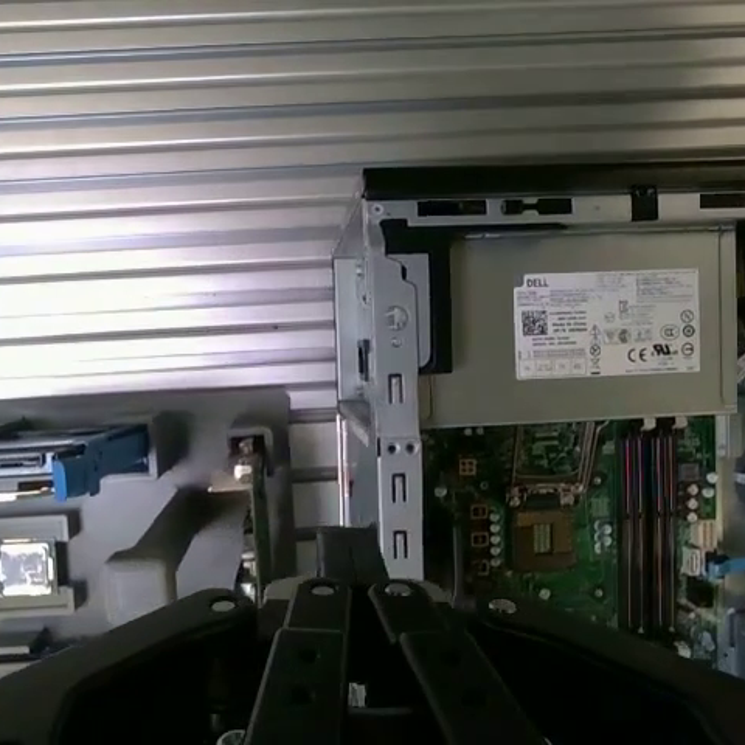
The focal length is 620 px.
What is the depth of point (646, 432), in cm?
38.9
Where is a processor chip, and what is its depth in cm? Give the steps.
Location: (28, 575)
Opposite edges: (24, 540), (28, 594)
Size in pixels = sqrt((28 - 24)**2 + (594 - 540)**2) = 54 px
Physical size ~ 3.5 cm
Distance = focal length * physical size / size in pixels = 620 * 3.5 / 54 = 40.2 cm
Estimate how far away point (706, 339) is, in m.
0.25
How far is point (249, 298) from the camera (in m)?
0.40
